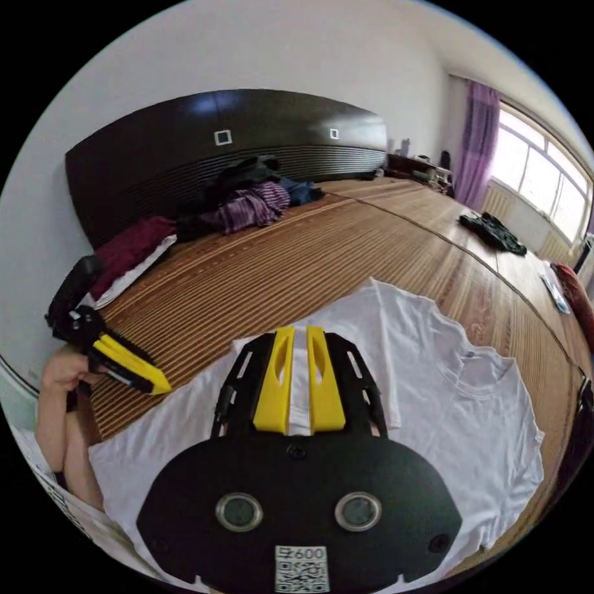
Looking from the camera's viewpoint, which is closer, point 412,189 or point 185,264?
point 185,264

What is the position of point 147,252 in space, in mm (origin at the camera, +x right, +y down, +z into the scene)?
(-488, -152, 465)

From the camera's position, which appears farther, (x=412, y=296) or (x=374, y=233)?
(x=374, y=233)

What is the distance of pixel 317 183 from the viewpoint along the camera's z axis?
1.230 metres

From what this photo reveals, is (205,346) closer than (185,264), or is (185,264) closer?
(205,346)

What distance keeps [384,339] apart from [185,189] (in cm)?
110.9

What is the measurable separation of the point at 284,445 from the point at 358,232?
649 millimetres

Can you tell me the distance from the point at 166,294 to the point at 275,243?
1.172ft

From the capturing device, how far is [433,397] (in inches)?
9.27

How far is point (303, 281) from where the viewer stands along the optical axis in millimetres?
440

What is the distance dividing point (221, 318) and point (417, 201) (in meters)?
1.266

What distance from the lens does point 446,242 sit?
563 mm

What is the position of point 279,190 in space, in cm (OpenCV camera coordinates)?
(-7.5, -46.0, 71.7)

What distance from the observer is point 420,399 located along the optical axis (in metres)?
0.238

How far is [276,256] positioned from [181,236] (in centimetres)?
45.3

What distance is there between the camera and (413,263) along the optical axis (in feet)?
1.567

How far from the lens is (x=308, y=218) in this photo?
2.219ft

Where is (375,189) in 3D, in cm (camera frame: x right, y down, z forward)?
(52.6, -72.4, 104.3)

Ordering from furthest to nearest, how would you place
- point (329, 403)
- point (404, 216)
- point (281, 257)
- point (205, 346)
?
point (404, 216) → point (281, 257) → point (205, 346) → point (329, 403)

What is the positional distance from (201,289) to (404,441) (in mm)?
531

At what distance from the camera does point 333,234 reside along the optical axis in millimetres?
587

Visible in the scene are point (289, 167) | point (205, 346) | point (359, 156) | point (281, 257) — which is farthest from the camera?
point (359, 156)

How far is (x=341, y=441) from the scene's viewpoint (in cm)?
4.4
